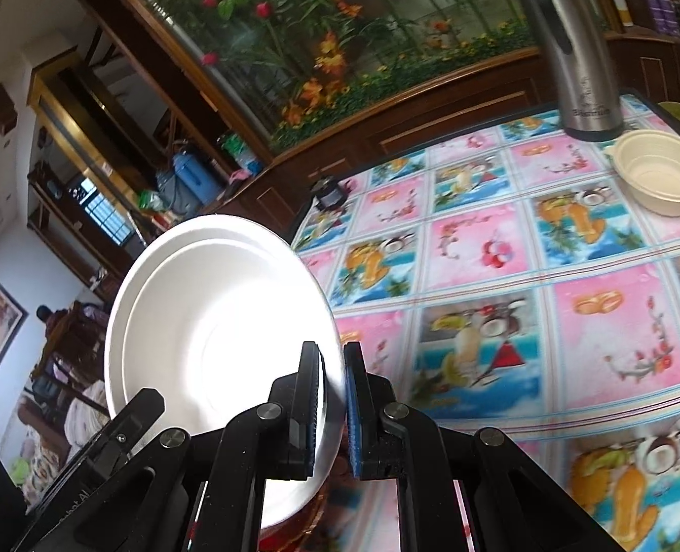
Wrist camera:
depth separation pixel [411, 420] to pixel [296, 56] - 102.6 centimetres
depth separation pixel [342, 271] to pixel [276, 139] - 97.3 centimetres
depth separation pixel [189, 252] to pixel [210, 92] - 110.3 centimetres
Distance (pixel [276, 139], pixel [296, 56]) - 45.6 centimetres
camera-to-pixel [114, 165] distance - 163.8 centimetres
